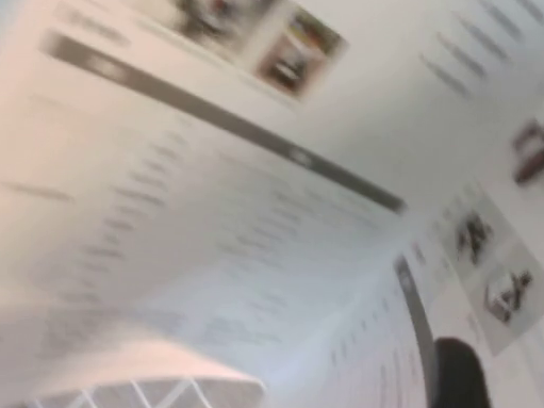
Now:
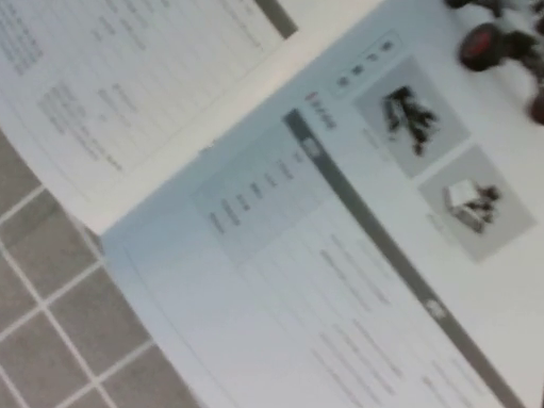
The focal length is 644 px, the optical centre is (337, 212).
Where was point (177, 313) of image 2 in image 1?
out of view
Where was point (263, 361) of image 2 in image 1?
out of view
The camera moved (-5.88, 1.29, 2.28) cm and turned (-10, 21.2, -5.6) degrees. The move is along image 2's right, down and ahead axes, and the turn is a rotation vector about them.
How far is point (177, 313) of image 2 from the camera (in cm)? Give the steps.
Same point in image 1: out of view, so can't triangulate
Estimated depth ≈ 30.4 cm
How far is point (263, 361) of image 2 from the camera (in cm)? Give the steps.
Same point in image 1: out of view, so can't triangulate
Estimated depth ≈ 30.1 cm
